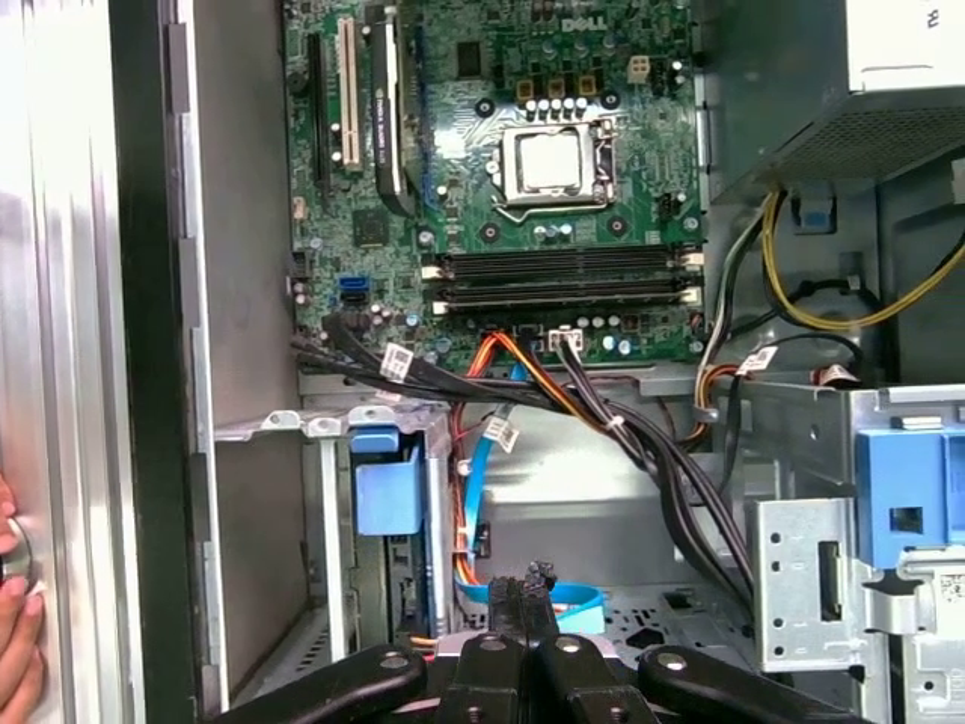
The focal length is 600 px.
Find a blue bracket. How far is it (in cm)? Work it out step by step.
Pixel: (909, 471)
Endpoints: (910, 432), (910, 548)
Size in the image = 548 - 432 = 116 px
True size: about 3.9 cm
Distance = focal length * true size / size in the image = 600 * 3.9 / 116 = 20.2 cm
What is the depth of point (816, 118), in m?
0.233
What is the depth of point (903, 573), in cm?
20.4
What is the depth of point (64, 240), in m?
0.385
